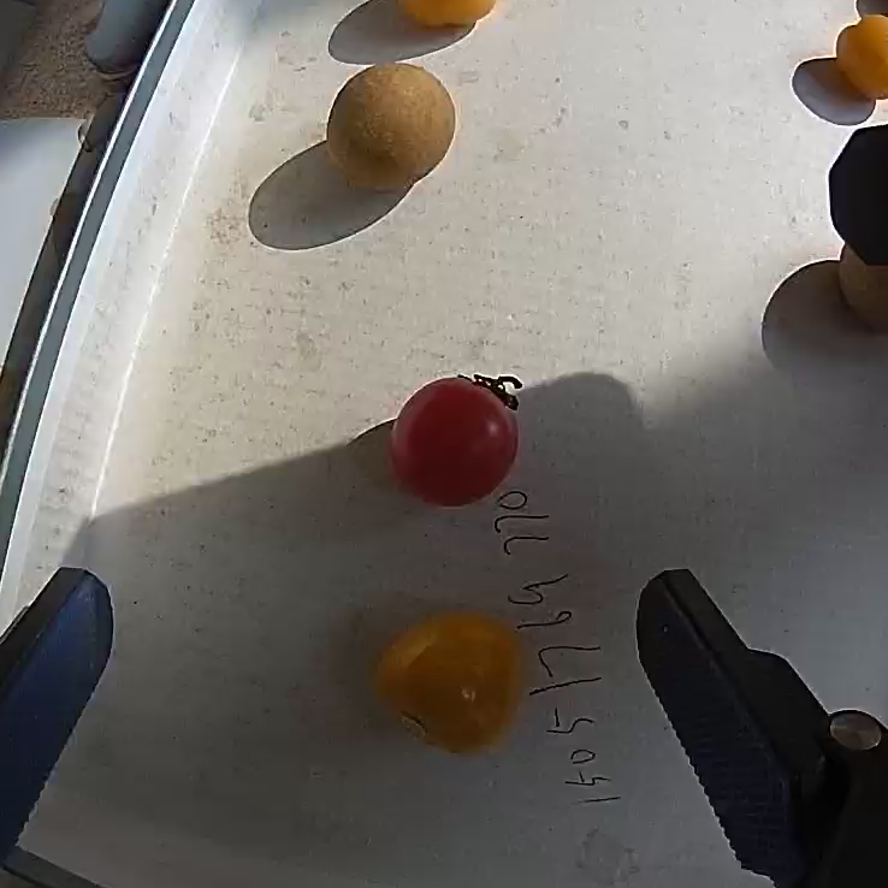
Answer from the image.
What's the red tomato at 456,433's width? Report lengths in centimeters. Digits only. 2.2
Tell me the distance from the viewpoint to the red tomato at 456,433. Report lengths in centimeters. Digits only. 12.2
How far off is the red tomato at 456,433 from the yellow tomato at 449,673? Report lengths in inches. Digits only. 1.5
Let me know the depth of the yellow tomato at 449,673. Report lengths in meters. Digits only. 0.110
